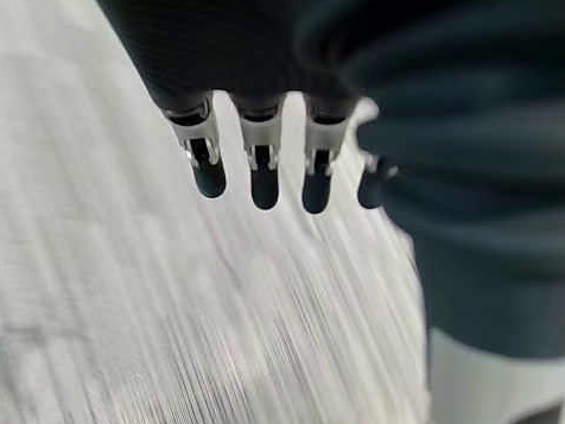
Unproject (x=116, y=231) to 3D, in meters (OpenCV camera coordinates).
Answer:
(-0.228, 0.029, 0.544)

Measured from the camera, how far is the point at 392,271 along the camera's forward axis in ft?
2.58

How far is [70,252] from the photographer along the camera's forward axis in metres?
0.51

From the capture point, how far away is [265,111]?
0.17 m

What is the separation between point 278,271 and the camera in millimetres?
645

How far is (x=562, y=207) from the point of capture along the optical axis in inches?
3.13

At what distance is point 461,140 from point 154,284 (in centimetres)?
52.5

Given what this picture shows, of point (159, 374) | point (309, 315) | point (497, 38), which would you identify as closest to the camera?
point (497, 38)

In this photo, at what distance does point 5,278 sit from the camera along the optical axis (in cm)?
46.5

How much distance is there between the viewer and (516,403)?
0.374 feet

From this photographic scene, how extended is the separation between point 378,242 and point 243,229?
314 mm

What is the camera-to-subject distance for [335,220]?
752 millimetres

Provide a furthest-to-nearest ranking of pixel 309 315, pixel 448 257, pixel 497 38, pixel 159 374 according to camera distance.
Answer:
pixel 309 315 → pixel 159 374 → pixel 448 257 → pixel 497 38

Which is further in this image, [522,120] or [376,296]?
[376,296]

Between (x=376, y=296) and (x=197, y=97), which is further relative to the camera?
(x=376, y=296)

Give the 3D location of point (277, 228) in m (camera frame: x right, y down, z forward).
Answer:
(-0.009, 0.031, 0.676)

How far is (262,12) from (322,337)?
2.082 ft

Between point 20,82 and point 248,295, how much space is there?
0.42 meters

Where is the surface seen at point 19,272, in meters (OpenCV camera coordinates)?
(-0.313, 0.075, 0.475)

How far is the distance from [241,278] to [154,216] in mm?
160

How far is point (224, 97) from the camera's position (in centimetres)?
71.6

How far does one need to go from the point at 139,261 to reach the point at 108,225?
0.06m

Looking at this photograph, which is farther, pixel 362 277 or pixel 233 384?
pixel 362 277
